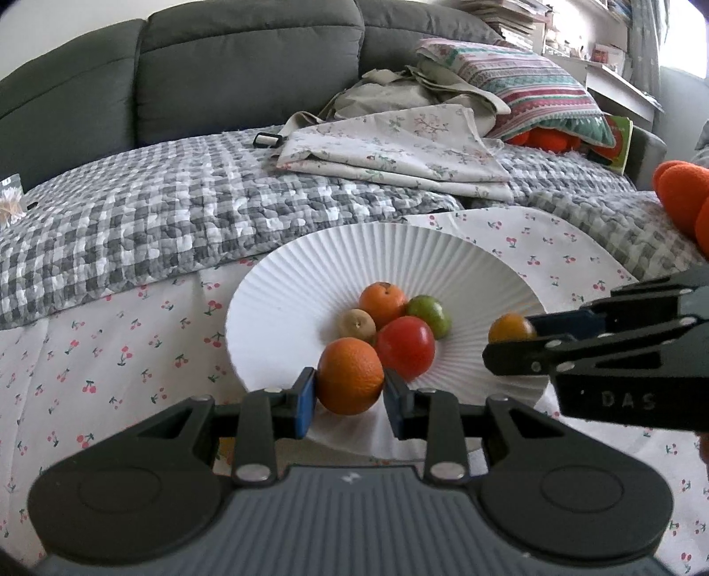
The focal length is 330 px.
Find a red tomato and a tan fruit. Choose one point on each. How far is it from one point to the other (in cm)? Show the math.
Red tomato: pixel (404, 347), depth ≈ 19.4 cm
Tan fruit: pixel (355, 322), depth ≈ 21.7 cm
Difference across the image ≈ 3.2 cm
Depth difference = 21.7 − 19.4 = 2.3 cm
Total distance = √(difference across the image² + depth difference²) = √(3.2² + 2.3²) = 3.9 cm
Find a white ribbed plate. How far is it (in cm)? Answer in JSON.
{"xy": [286, 305], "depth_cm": 22.9}
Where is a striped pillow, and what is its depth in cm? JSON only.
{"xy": [540, 92], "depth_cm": 45.5}
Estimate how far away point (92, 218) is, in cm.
27.8
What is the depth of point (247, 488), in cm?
5.6
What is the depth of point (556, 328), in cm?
15.5
